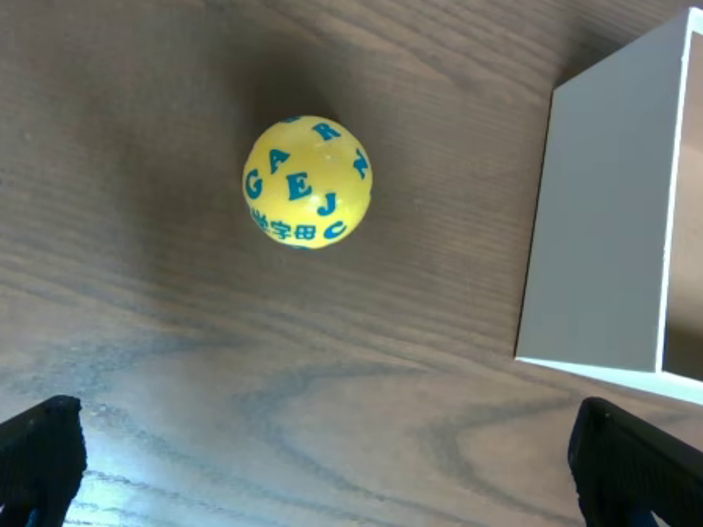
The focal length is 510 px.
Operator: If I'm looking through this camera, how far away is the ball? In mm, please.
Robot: 230 mm
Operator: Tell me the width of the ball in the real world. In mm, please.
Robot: 62 mm
